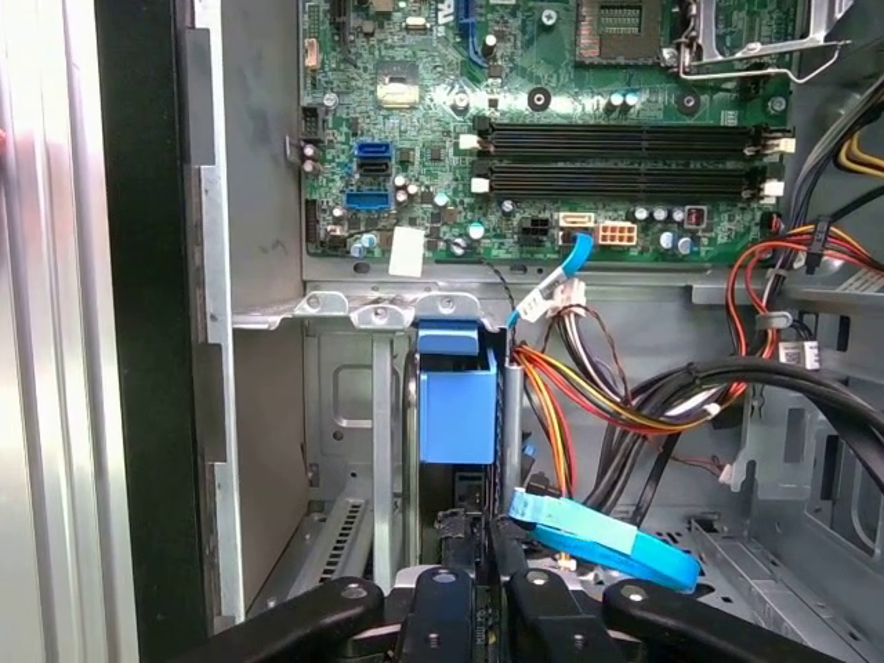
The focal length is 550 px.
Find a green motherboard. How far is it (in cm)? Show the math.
Location: (504, 127)
Edge pixels: (301, 127), (786, 132)
Span in the image = sqrt((786 - 301)**2 + (132 - 127)**2) = 485 px
Physical span ~ 23.8 cm
Distance = focal length * physical span / span in the image = 550 * 23.8 / 485 = 27.0 cm
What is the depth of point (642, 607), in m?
0.103
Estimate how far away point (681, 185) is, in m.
0.275
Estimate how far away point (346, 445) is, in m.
0.316
